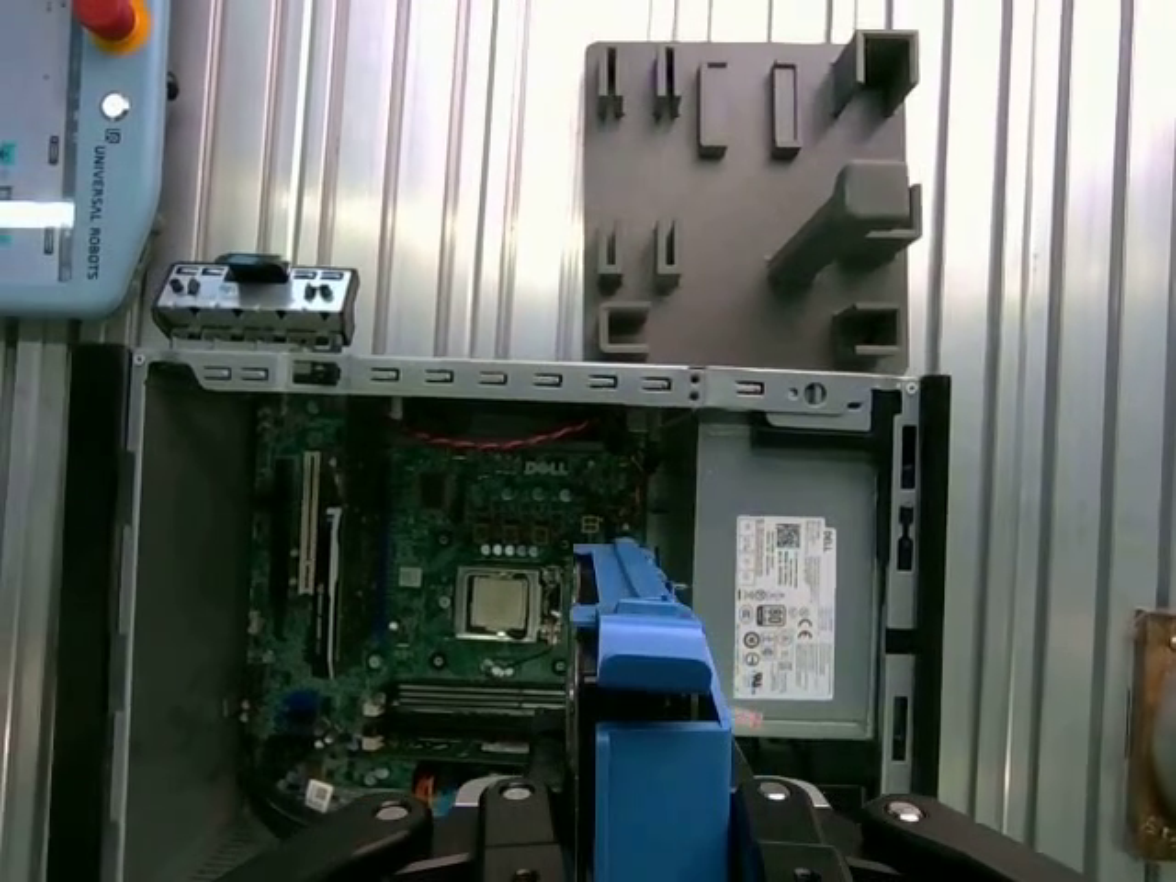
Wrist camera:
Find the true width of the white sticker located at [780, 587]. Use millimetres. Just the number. 42
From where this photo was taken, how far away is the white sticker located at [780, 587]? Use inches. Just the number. 12.1
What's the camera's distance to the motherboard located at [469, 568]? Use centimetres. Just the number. 44.1
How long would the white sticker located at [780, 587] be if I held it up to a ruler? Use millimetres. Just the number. 78
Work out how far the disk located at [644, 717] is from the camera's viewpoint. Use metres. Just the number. 0.116
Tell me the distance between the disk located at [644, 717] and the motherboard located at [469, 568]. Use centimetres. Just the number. 33.6
